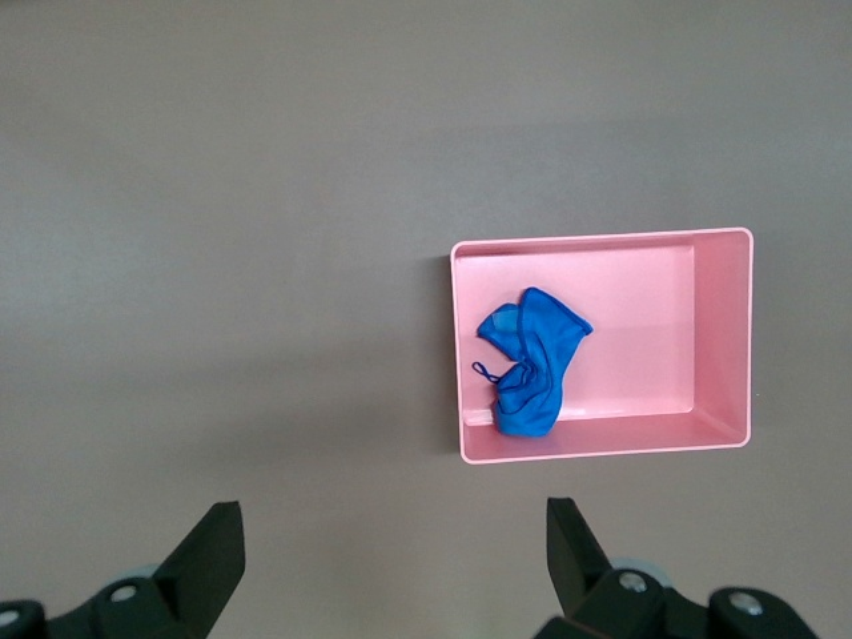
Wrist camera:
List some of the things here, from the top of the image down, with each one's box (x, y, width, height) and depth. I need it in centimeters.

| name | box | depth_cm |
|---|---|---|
| pink plastic bin | [451, 228, 302, 237] | 65.2 |
| blue drawstring pouch | [473, 288, 119, 149] | 62.4 |

